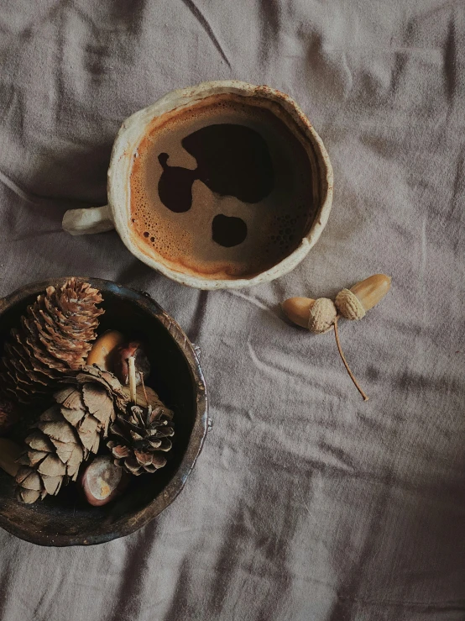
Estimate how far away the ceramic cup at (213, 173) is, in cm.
31.3
